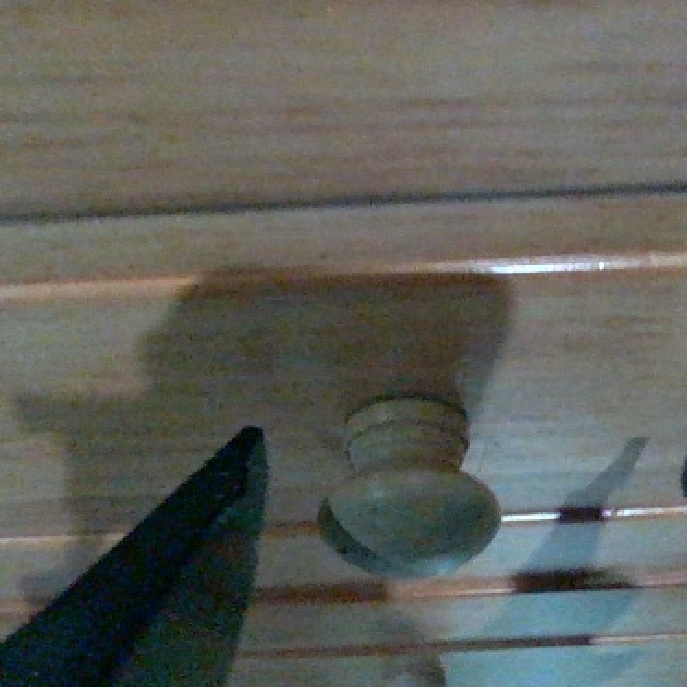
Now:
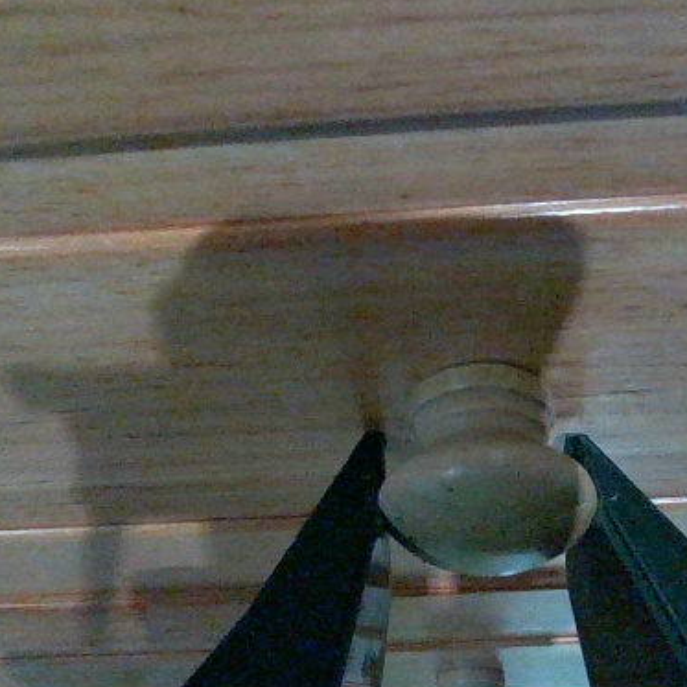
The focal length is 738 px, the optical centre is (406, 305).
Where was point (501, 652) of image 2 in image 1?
[440, 656]
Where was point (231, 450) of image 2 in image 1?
[181, 466]
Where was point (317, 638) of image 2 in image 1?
on the gripper
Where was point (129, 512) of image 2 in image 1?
[90, 522]
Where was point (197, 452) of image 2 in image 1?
[152, 467]
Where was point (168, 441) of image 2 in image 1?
[125, 457]
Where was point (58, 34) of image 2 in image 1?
[38, 135]
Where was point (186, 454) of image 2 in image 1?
[142, 469]
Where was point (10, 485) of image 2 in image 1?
out of view
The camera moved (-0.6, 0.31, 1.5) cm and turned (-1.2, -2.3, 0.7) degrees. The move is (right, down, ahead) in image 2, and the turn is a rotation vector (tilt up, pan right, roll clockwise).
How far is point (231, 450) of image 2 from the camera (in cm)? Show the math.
Same point in image 1: (181, 466)
Lens distortion: small
With the camera's turn undone = (181, 466) rotated by (1.2, 2.3, -0.7) degrees = (216, 451)
Parallax in x = 216 - 231 = -15 px
Pixels from centre = 216 - 406 = -190 px
Depth = (focal length * move right - pixels from centre * move ahead) / parallax = (738 * (-0.6) - (-190) * 1.5) / (-15) = (-442.8 - (-285)) / (-15) = -157.8 / (-15) = 10.5 cm
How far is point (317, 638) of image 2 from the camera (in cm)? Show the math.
Same point in image 1: it moves with the camera, so can't triangulate
Depth by eye: about 6.4 cm
